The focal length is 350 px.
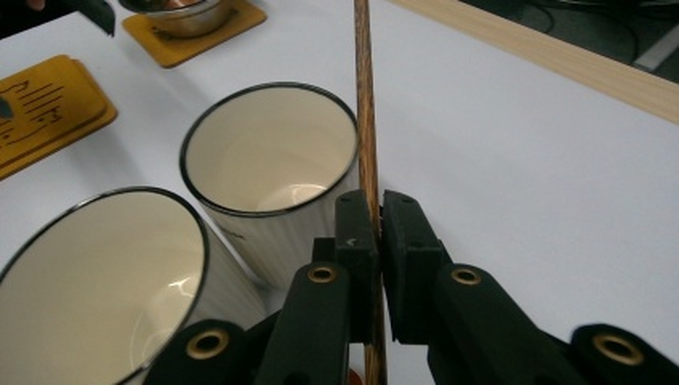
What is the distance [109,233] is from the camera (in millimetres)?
168

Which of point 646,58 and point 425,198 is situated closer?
point 425,198

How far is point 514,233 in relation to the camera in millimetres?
236

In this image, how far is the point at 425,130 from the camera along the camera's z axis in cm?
29.6

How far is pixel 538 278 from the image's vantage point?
0.217 metres

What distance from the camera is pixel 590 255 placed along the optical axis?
222 mm

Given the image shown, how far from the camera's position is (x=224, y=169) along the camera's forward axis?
0.660ft

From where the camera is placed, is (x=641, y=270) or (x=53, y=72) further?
(x=53, y=72)

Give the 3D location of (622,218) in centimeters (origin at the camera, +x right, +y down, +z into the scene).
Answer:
(19.3, 1.8, 23.5)

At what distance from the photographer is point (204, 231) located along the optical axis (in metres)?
0.143

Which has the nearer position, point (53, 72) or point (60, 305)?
point (60, 305)

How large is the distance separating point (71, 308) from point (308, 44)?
0.324 metres

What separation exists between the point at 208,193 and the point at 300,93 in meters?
0.072

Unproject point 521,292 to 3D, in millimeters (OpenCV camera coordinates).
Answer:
(112, 62, 212)

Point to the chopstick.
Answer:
[365, 121]

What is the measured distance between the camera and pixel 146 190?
15.7cm

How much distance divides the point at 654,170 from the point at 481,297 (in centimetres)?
28.3

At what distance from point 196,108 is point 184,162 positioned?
0.646 ft
